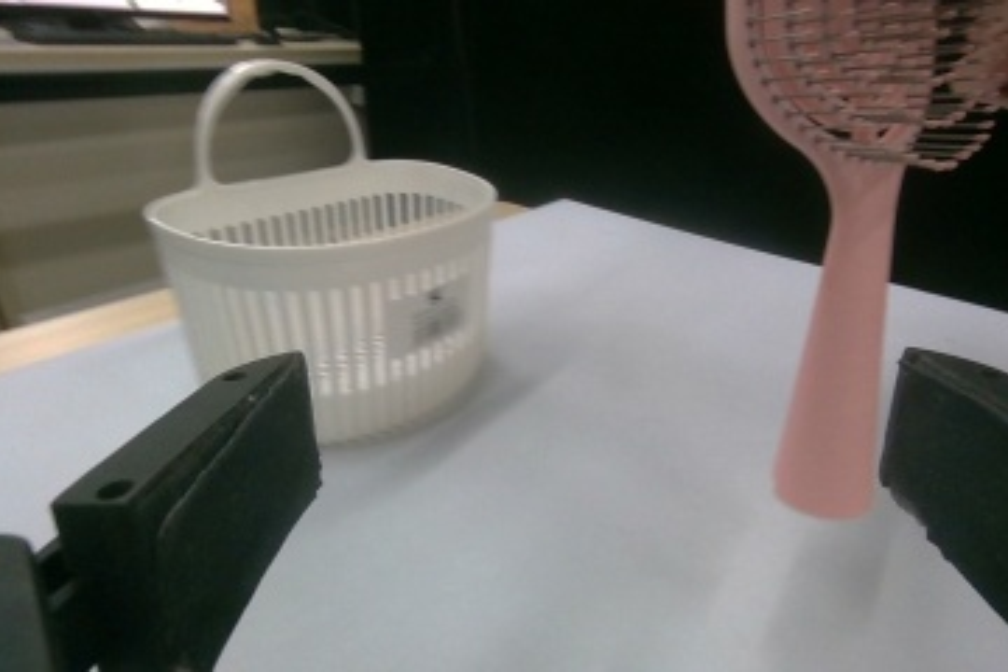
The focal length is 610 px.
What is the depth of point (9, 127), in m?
1.11
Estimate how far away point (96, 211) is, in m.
1.26
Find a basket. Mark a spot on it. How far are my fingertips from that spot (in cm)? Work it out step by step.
Where the fingertips would meet: pixel (591, 376), depth ≈ 11.4 cm
Basket: pixel (329, 287), depth ≈ 23.8 cm
Ahead = object depth − fingertip depth = 23.8 − 11.4 = 12.4 cm
Right of the fingertips ≈ -9.2 cm
Down from the fingertips ≈ -2.7 cm
Total distance = √(ahead² + right² + down²) = √(12.4² + (-9.2)² + (-2.7)²) = 15.7 cm
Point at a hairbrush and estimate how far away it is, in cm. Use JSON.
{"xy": [841, 348], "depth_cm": 17.4}
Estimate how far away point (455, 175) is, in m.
0.34
